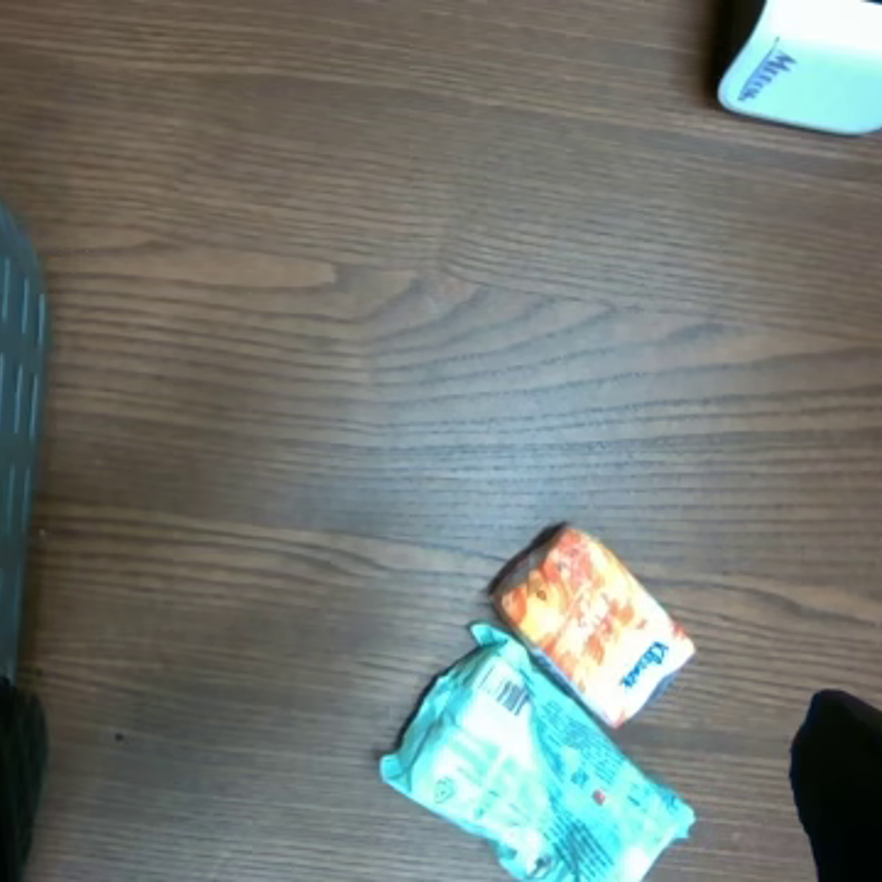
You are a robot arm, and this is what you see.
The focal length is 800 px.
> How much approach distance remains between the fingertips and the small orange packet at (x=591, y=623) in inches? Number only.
7.8
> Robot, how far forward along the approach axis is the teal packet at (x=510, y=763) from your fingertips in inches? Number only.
6.8
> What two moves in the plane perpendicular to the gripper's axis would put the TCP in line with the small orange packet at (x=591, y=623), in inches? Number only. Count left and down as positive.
(-3.0, 5.7)
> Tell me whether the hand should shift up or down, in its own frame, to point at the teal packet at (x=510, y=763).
down
